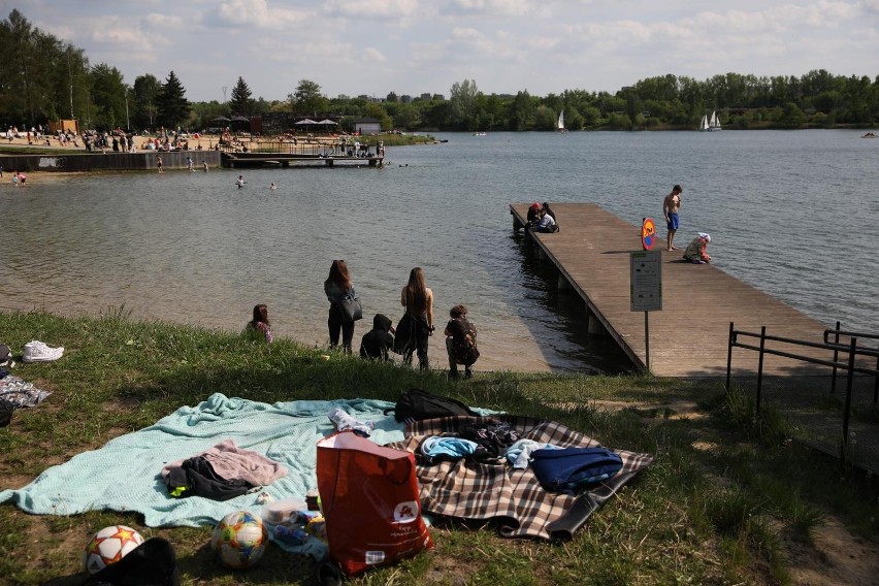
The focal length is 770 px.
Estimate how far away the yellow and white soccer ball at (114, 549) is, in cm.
465.6
